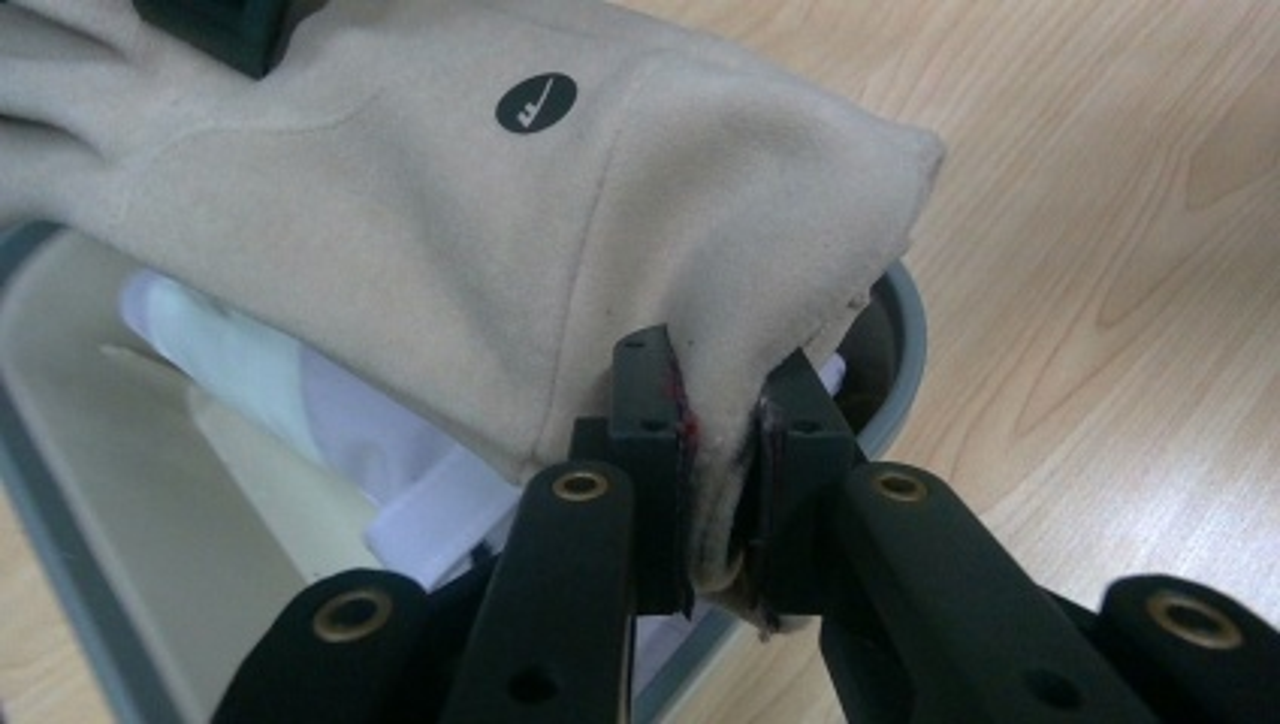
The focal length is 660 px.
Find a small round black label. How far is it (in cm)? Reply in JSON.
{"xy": [535, 104], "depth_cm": 13.4}
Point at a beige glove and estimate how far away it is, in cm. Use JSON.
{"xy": [514, 179], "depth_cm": 12.4}
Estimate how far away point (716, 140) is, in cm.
11.0
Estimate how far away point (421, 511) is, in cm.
16.4
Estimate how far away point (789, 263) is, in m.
0.10
